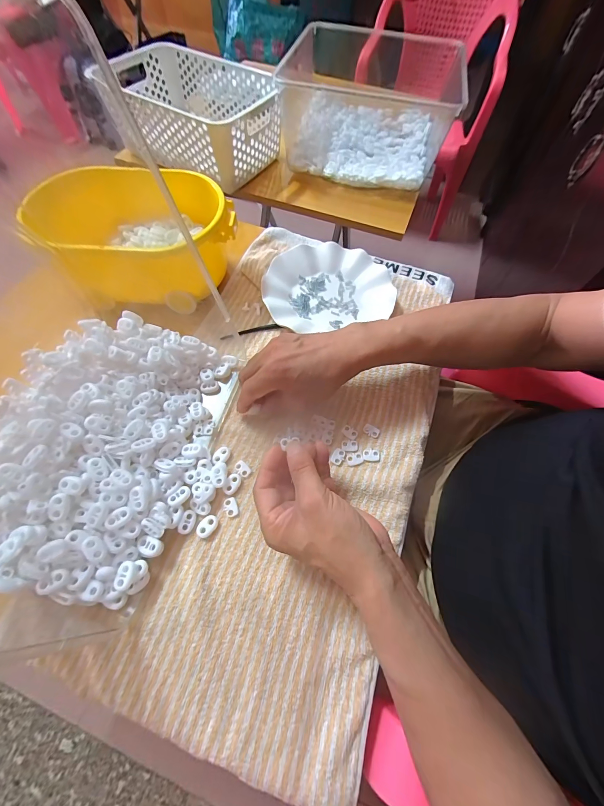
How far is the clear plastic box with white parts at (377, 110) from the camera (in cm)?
59.1
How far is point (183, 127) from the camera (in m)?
0.516
